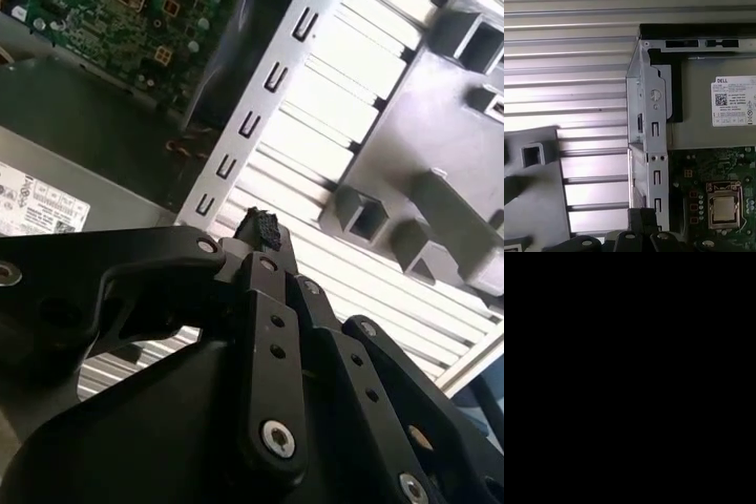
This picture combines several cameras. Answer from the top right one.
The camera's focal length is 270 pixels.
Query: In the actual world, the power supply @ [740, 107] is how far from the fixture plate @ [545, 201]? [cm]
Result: 27.8 cm.
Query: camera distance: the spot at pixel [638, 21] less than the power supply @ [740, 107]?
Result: No.
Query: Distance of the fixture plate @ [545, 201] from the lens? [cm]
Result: 36.3 cm.
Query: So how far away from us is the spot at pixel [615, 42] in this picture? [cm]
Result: 37.8 cm.
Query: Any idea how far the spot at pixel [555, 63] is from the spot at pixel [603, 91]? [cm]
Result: 7.7 cm.
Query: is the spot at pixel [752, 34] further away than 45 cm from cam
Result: No.
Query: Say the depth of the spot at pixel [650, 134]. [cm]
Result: 21.0 cm.
